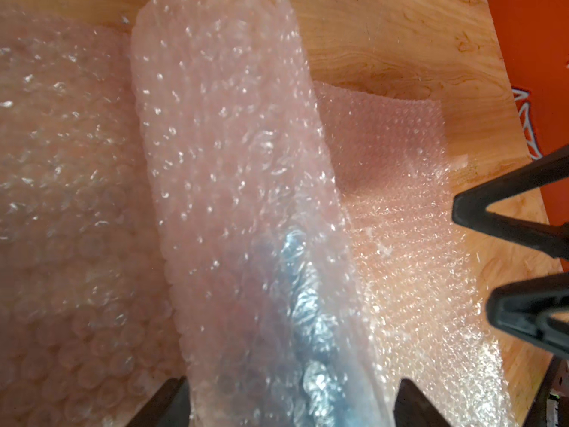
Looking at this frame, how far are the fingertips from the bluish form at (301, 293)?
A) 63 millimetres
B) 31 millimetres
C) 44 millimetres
B) 31 millimetres
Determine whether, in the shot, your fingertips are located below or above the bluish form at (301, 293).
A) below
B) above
A) below
